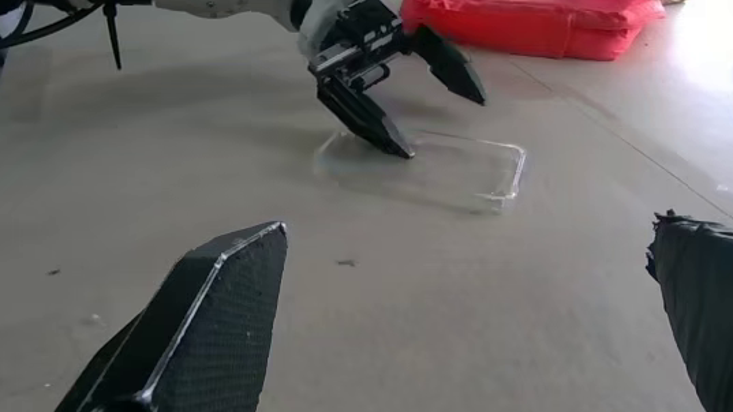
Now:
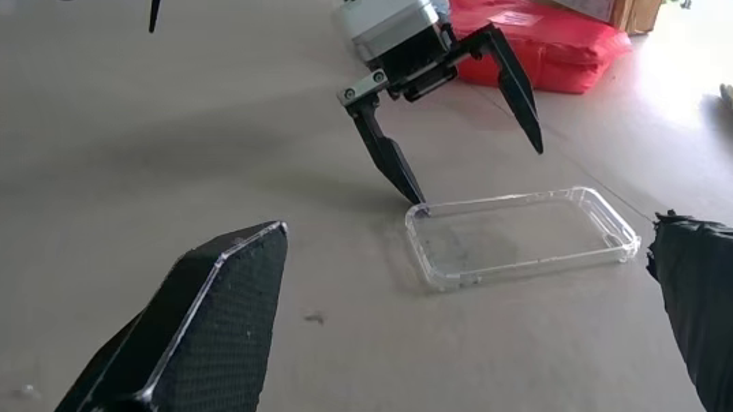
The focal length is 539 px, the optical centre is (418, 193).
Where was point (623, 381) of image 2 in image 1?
[639, 321]
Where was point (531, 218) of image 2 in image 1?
[556, 176]
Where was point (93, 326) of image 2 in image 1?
[147, 268]
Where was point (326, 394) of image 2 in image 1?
[355, 328]
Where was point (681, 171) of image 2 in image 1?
[711, 131]
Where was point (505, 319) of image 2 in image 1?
[526, 266]
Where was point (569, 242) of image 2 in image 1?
[593, 197]
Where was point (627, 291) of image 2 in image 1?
[648, 241]
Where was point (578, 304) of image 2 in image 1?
[598, 253]
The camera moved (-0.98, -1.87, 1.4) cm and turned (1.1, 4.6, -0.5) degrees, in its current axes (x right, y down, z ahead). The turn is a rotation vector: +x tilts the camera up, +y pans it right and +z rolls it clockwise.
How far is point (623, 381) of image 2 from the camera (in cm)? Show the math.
Same point in image 1: (639, 321)
Lens distortion: small
Without the rotation = (639, 321) rotated by (-1.1, -4.6, 0.5) degrees = (590, 330)
Shift in y = 330 - 381 = -51 px
Pixels from centre = 330 - 193 = 137 px
Depth = (focal length × move down - pixels from centre × move ahead) / shift = (539 × (-1.87) - 137 × 1.4) / (-51) = (-1007.93 - 191.8) / (-51) = -1199.73 / (-51) = 23.5 cm
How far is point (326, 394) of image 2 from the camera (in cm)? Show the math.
Same point in image 1: (355, 328)
Lens distortion: small
Without the rotation = (355, 328) rotated by (-1.1, -4.6, 0.5) degrees = (309, 340)
Shift in y = 340 - 394 = -54 px
Pixels from centre = 340 - 193 = 147 px
Depth = (focal length × move down - pixels from centre × move ahead) / shift = (539 × (-1.87) - 147 × 1.4) / (-54) = (-1007.93 - 205.8) / (-54) = -1213.73 / (-54) = 22.5 cm
